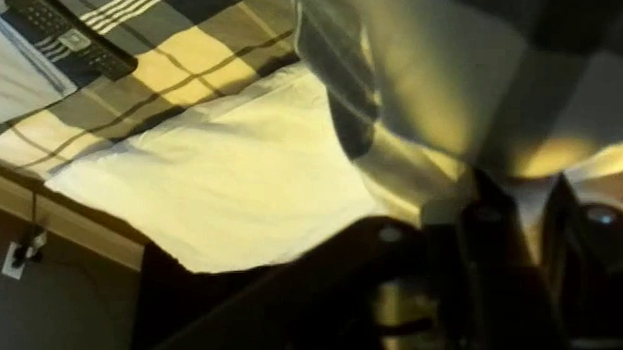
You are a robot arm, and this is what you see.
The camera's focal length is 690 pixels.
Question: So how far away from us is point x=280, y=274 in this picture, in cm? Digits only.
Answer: 11.2

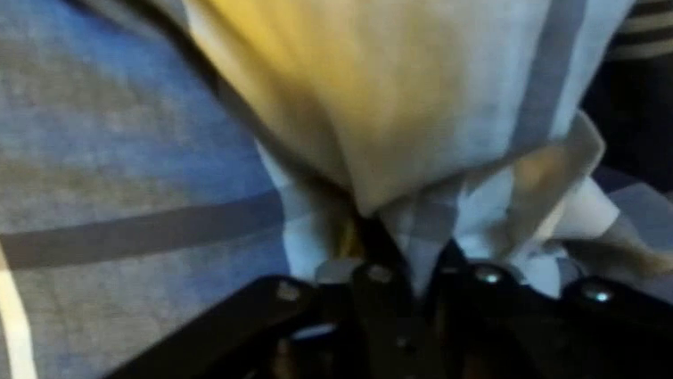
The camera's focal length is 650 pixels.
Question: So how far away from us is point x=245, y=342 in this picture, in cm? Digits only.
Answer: 10.5

